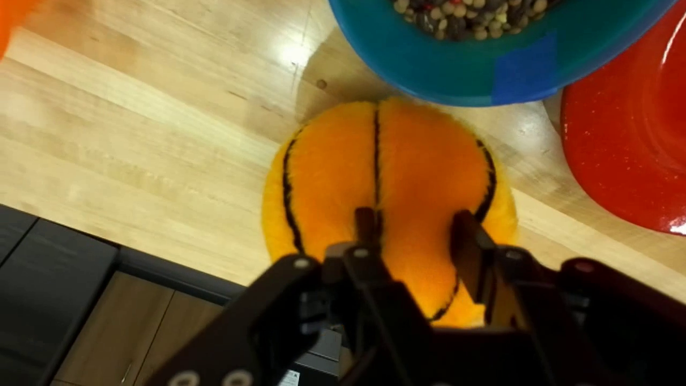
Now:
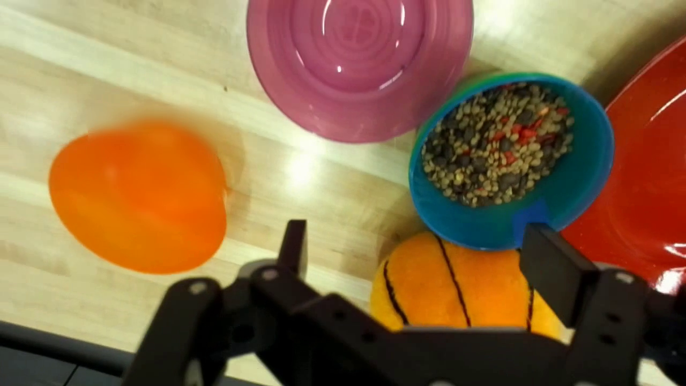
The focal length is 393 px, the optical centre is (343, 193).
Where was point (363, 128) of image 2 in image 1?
out of view
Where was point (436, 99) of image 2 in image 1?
out of view
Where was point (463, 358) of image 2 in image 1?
on the gripper
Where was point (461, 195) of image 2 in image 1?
[422, 13]
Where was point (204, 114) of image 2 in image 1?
out of view
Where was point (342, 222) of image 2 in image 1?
[242, 46]
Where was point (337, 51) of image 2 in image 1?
out of view
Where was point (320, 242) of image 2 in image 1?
[211, 76]
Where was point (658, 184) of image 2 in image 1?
out of view
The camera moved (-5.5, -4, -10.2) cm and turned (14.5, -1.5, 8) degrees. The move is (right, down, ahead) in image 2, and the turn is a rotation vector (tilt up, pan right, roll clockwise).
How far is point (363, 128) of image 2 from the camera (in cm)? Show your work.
In image 1: out of view, so can't triangulate
Depth ≈ 25.3 cm
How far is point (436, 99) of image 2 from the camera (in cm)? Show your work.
In image 1: out of view, so can't triangulate
Depth ≈ 24.8 cm
